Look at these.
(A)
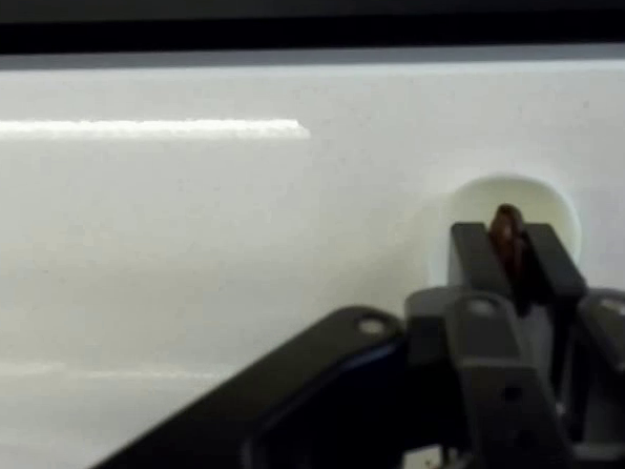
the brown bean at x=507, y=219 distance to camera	0.169 meters
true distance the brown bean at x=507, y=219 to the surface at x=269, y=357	0.077 meters
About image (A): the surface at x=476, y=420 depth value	0.092 meters
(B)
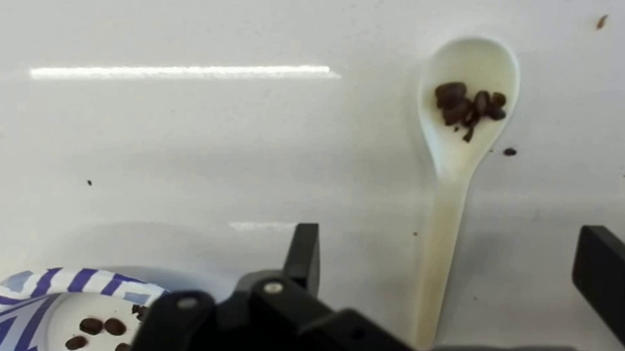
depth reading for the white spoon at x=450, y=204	0.196 meters
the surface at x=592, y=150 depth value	0.181 meters
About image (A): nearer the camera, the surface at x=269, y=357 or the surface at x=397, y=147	The surface at x=269, y=357
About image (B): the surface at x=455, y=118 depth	0.180 meters
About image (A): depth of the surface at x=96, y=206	0.201 meters
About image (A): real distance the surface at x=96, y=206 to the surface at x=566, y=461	0.147 meters
